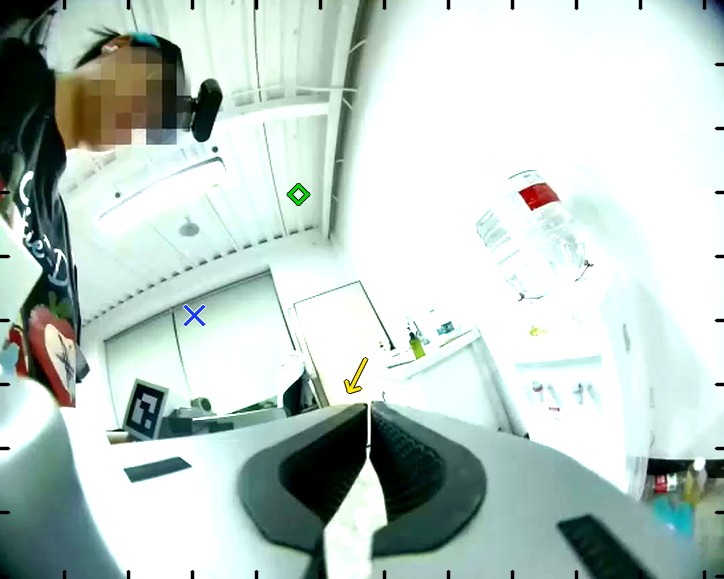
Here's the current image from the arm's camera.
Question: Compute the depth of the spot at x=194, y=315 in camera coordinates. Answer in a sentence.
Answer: The camera is 219 cm from the spot at x=194, y=315.

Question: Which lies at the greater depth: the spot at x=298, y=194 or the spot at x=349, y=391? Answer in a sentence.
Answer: That would be the spot at x=298, y=194.

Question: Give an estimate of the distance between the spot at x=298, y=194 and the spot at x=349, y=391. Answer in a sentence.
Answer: The distance is about 218 cm.

